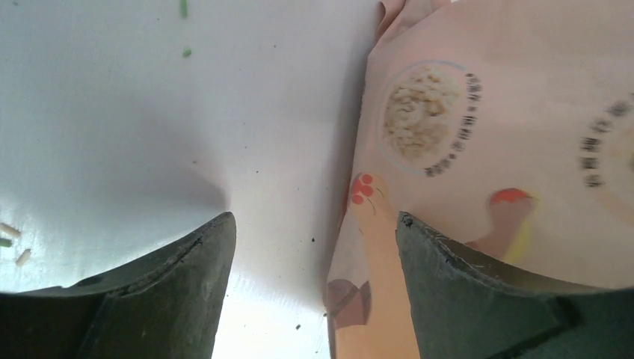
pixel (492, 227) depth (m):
0.12
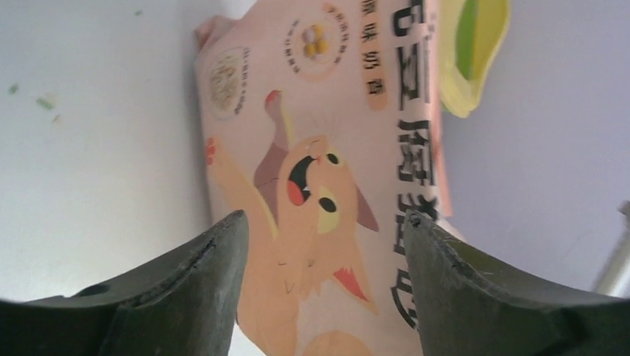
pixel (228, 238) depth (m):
0.12
